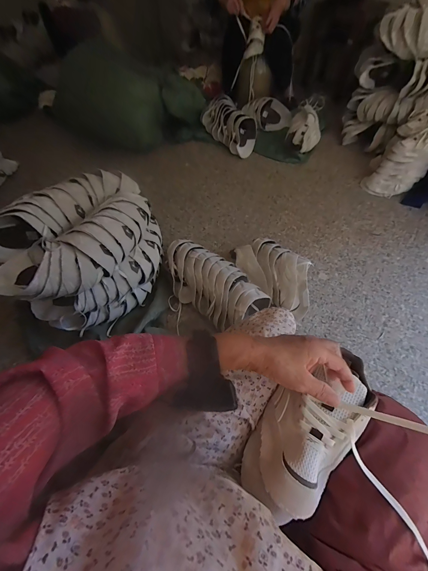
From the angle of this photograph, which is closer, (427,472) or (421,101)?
(427,472)

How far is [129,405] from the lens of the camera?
31.7cm

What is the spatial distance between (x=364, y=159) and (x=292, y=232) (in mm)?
699

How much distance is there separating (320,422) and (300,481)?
7.3cm

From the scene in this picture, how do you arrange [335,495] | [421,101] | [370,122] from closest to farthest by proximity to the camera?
[335,495] → [421,101] → [370,122]

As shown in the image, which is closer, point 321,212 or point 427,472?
point 427,472

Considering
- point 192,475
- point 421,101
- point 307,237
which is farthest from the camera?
point 421,101

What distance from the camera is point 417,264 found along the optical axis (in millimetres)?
1018

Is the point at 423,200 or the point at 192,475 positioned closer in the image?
the point at 192,475

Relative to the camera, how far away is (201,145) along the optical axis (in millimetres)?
1561

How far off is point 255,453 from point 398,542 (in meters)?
0.178

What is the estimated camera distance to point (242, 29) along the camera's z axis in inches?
55.46

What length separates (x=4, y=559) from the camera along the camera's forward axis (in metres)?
0.159

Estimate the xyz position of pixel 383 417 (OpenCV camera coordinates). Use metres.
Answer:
(0.208, 0.162, 0.319)

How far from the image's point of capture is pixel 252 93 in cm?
158.2

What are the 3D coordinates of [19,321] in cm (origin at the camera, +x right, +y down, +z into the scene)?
(-73.5, 13.5, 97.7)

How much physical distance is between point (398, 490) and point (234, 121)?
1613mm

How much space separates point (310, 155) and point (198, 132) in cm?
69.4

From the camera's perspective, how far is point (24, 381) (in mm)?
249

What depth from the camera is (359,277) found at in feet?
3.279

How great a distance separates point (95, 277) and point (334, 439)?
2.102 feet

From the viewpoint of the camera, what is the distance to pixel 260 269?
3.023 feet

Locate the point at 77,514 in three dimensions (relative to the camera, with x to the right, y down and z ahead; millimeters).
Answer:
(-115, 192, 218)
